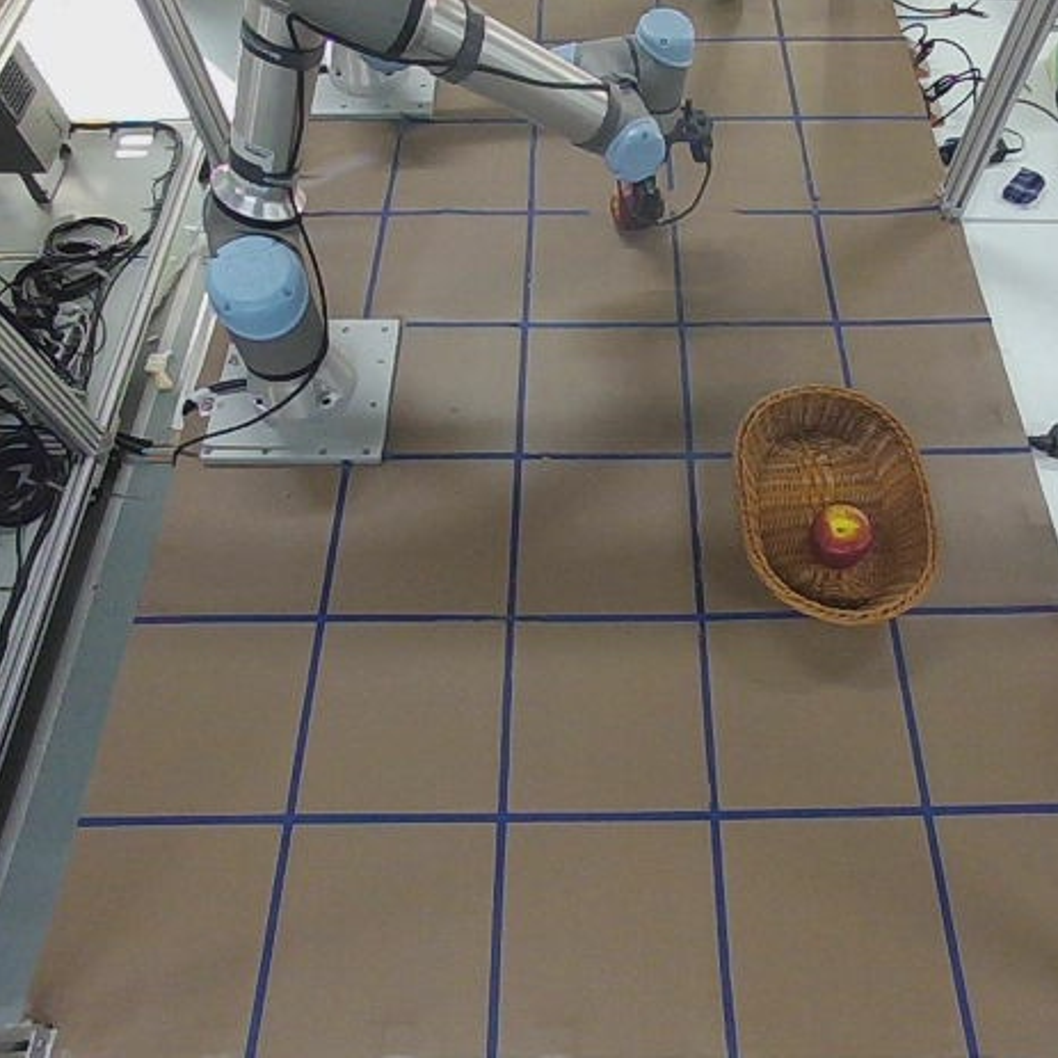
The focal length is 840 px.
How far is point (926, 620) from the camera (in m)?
1.055
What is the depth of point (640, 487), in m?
1.155
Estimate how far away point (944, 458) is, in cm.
117.1
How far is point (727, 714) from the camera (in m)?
1.002
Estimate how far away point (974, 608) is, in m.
1.060
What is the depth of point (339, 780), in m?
0.968
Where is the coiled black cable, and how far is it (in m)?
(7, 481), 1.991 m
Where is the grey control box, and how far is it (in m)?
(21, 126), 2.204 m
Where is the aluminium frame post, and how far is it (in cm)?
(1036, 10), 110.6 cm
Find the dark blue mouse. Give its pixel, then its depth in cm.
(1027, 186), 152.0 cm
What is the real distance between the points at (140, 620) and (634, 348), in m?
0.764
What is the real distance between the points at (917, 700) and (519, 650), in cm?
48.2
